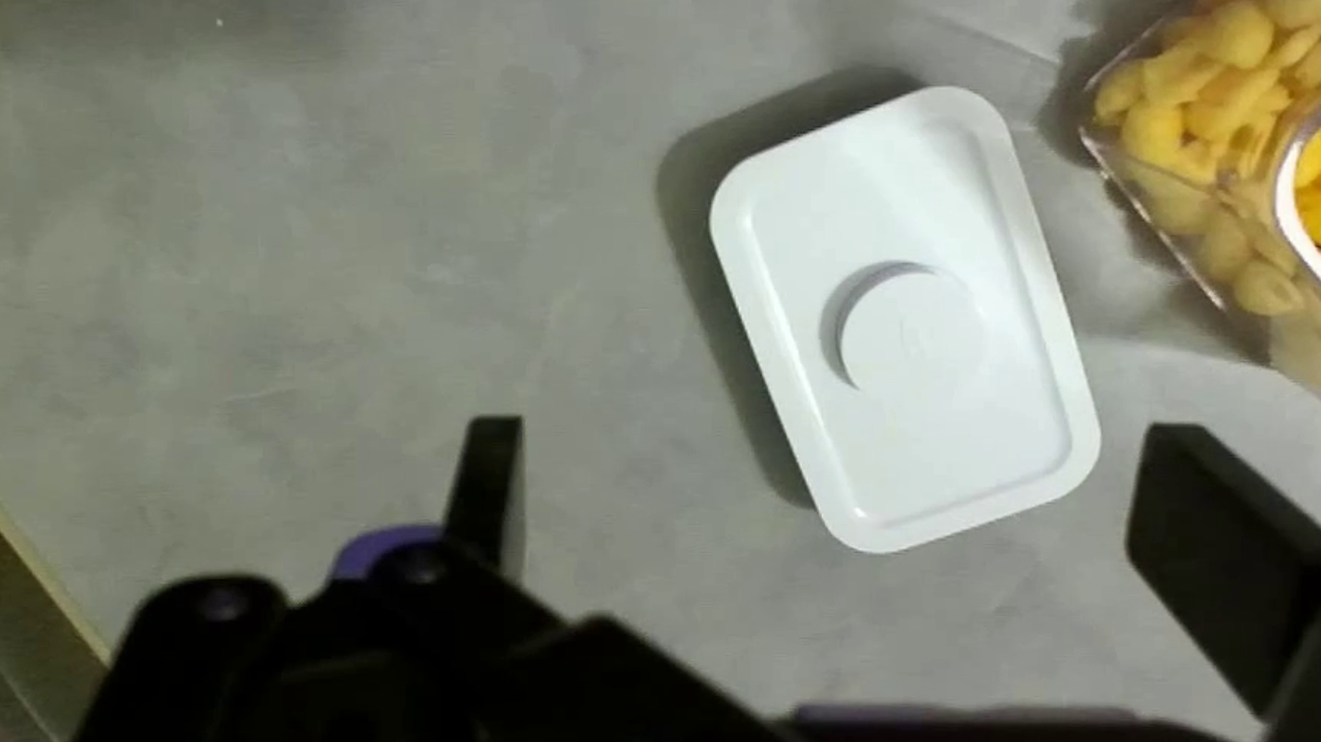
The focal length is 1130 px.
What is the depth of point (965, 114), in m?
0.38
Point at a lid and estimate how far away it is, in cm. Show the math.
Position in the image: (882, 252)
Edges: (838, 121), (976, 524)
Size in the image = √((976 - 838)² + (524 - 121)²) = 426 px
True size ≈ 15.8 cm
Depth = focal length · true size / size in the image = 1130 · 15.8 / 426 = 41.9 cm
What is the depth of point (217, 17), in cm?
41.1
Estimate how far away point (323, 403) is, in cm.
45.3
